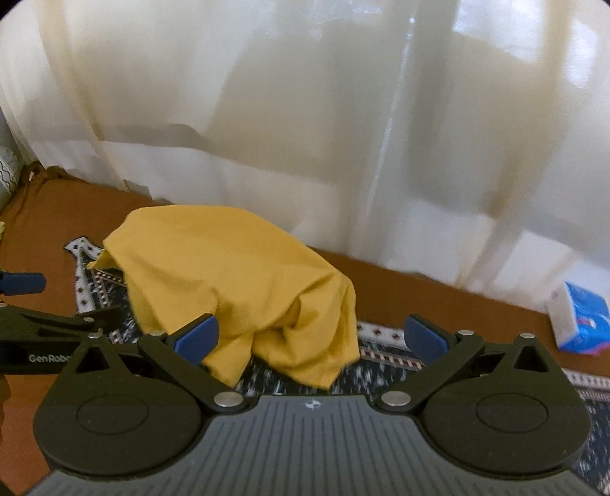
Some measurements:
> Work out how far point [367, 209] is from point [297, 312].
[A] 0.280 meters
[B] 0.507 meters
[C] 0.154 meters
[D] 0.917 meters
[C]
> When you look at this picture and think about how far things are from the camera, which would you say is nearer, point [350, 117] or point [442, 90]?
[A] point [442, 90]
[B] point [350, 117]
[A]
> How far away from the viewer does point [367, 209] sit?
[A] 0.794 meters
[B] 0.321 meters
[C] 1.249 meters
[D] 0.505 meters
[B]
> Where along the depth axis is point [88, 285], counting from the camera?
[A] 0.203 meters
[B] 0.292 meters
[B]
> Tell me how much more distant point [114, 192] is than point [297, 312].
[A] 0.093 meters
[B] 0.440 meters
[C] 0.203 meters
[C]
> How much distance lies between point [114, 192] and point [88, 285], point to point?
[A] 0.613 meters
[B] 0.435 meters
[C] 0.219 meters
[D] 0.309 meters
[C]
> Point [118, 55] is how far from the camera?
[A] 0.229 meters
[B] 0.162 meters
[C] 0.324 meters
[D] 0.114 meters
[A]
